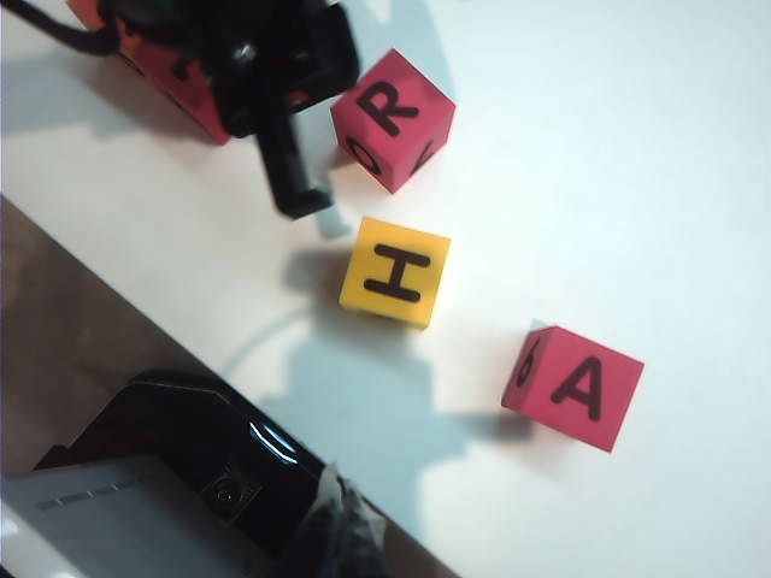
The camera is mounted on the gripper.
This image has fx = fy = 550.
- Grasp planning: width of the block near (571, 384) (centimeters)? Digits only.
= 6.6
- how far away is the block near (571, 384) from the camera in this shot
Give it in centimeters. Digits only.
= 28.5
